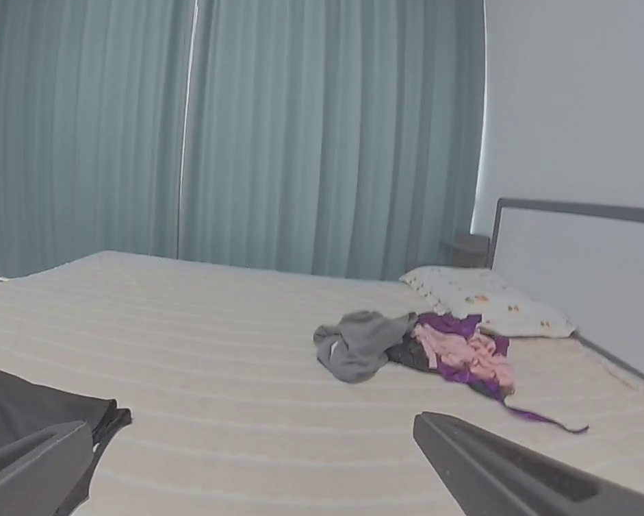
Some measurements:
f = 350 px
The point at 251,498 is at a depth of 0.4 m.
The vector from the point at 251,498 to the point at 543,336 has a length of 1.1 m.
Depth-wise, of the point at 217,222 and the point at 543,336, the nearer is the point at 543,336.
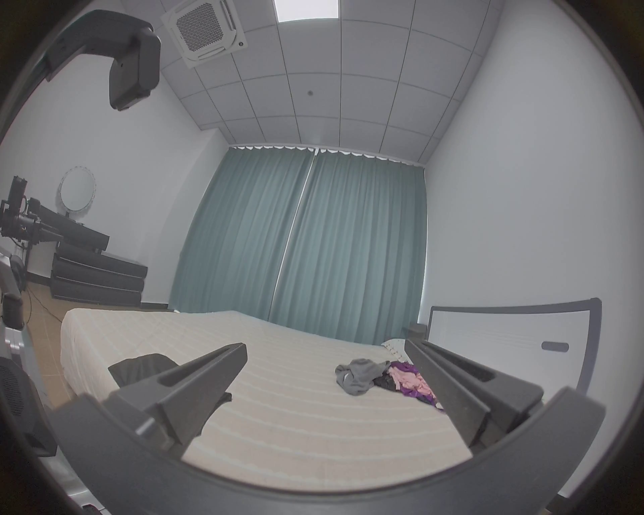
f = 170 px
The point at 351,227 is at a depth of 2.1 m.
The vector from the point at 434,314 to the point at 202,376 has a length of 1.9 m.
Depth-wise, of the point at 202,376 and the point at 434,314, the nearer is the point at 202,376.
